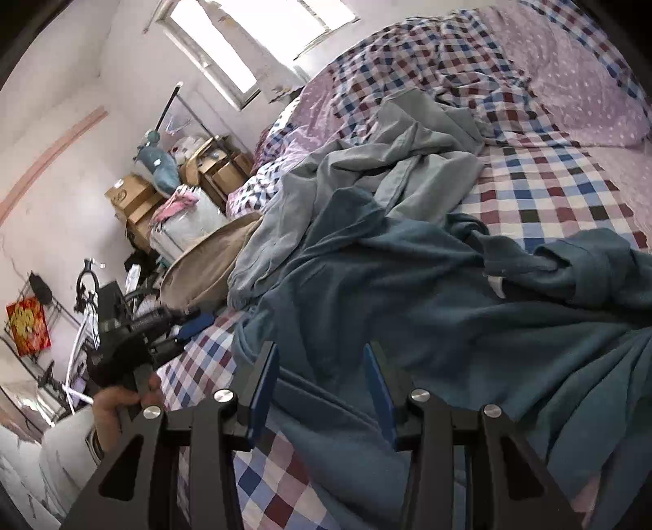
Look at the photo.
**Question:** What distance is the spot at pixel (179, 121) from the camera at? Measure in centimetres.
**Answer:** around 131.4 centimetres

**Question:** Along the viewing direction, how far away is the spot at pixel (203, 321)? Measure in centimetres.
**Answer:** around 29.5 centimetres

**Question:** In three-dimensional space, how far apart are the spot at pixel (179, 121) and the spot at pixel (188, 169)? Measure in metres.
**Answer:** around 0.490 metres

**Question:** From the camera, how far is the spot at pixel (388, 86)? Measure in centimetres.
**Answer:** around 51.1 centimetres

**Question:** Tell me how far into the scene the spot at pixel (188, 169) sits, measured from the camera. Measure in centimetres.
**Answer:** around 130.5 centimetres

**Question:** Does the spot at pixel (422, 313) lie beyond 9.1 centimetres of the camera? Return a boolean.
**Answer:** true

